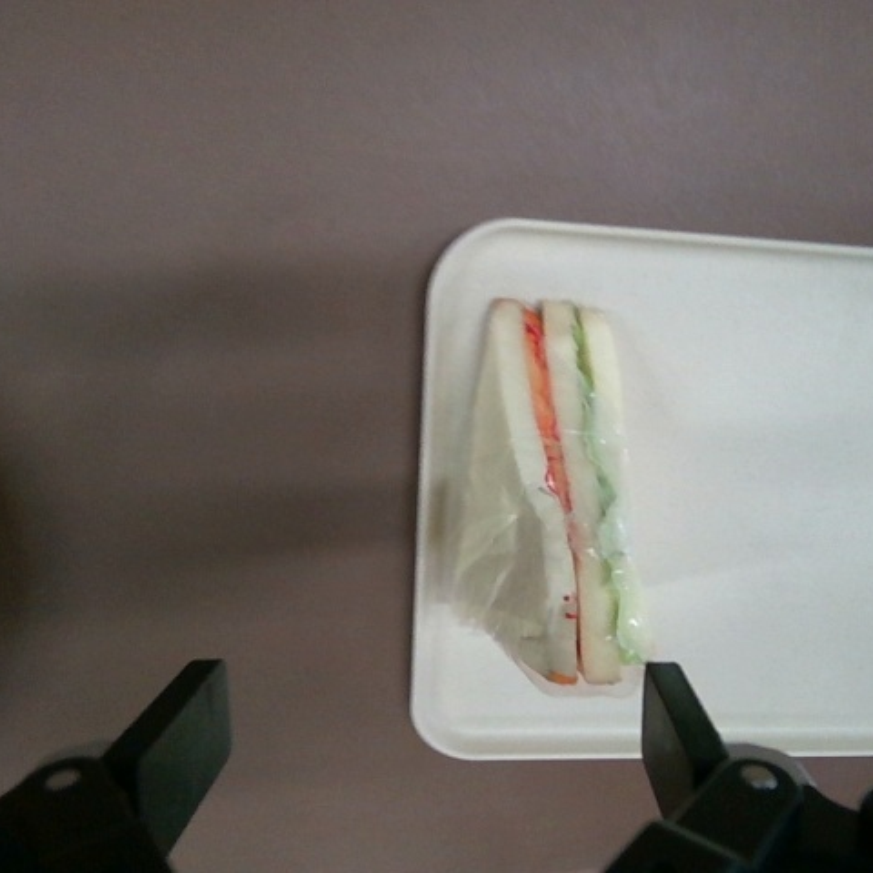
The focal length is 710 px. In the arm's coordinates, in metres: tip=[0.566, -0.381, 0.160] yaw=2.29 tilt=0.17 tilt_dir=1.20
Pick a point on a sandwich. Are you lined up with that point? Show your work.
Sandwich: pixel (548, 582)
Where the gripper would land: (435, 454)
Error right in the picture: about 0.035 m
Error up in the picture: about -0.013 m
Picture right, in the arm's axes = (cos(yaw), sin(yaw)) = (cos(2.29), sin(2.29)) = (-0.659, 0.752)
Picture up, in the arm's axes = (-sin(yaw), cos(yaw)) = (-0.752, -0.659)
Move = error right * picture right + error up * picture up = 0.035 * (-0.659, 0.752) + (-0.013) * (-0.752, -0.659) = (-0.013, 0.035) m
Goal = tip + move = (0.566, -0.381) + (-0.013, 0.035) = (0.553, -0.346) m
Length of the move = sqrt((-0.013)^2 + 0.035^2) = 0.037 m
Lined up (within 0.02 m)? 0.037 >= 0.02, so no
